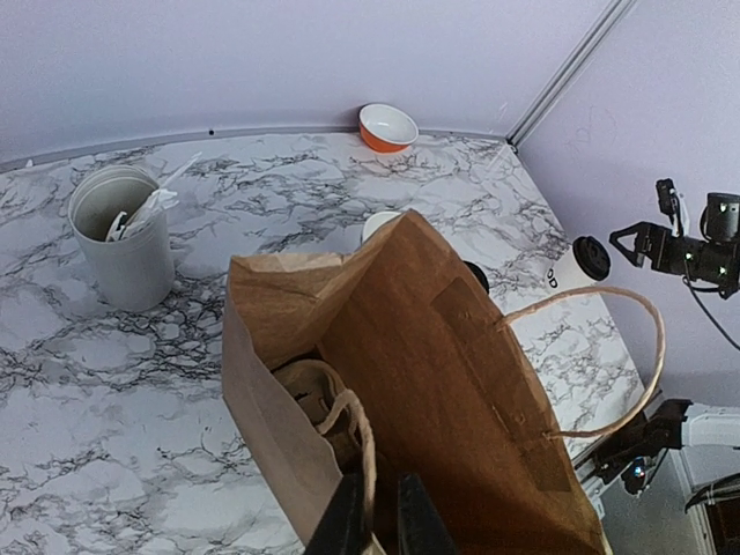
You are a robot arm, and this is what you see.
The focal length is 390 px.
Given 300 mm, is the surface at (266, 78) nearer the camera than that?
No.

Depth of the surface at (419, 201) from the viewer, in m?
0.694

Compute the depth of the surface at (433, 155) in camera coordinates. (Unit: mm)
783

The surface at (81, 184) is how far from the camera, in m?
0.323

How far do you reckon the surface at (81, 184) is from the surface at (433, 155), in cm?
65.1

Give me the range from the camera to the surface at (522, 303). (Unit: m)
0.664

